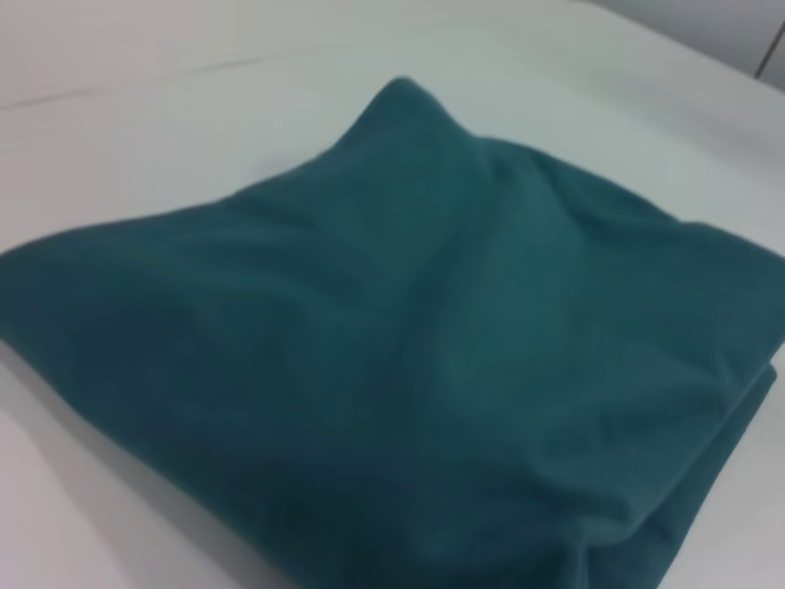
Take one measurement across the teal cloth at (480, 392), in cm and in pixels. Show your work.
Actual size ≈ 24.5 cm
Opposite edges: (122, 222), (703, 498)
Apparent size = sqrt((703 - 122)^2 + (498 - 222)^2) = 643 px
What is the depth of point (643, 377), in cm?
27.5
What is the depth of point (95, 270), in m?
0.269
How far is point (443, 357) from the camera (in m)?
0.251
